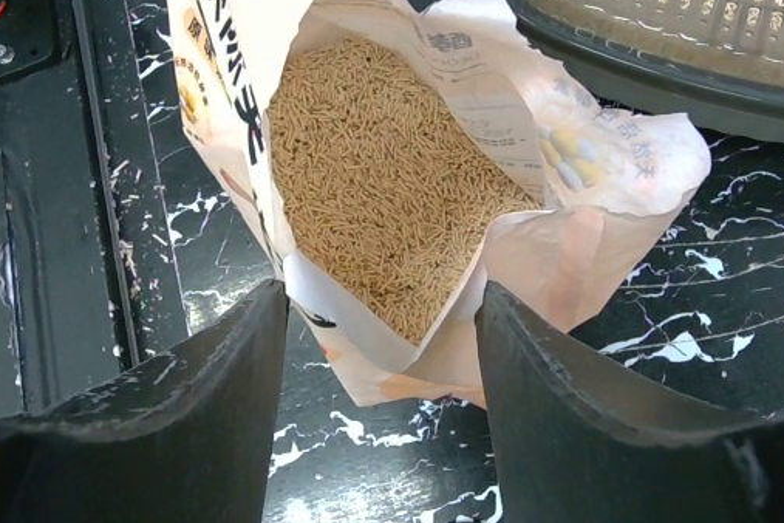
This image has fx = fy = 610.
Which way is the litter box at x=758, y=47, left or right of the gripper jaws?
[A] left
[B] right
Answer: B
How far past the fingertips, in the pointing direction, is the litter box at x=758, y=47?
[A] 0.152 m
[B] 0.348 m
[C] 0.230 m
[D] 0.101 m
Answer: A
